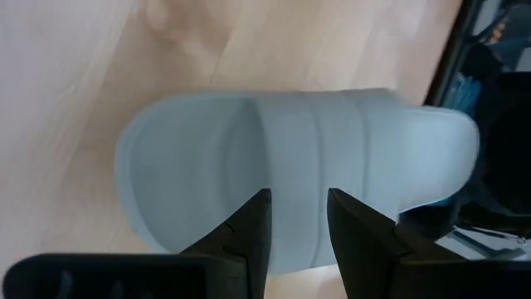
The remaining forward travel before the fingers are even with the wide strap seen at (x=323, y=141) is 0.021 meters.
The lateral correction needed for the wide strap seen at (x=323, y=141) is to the right.
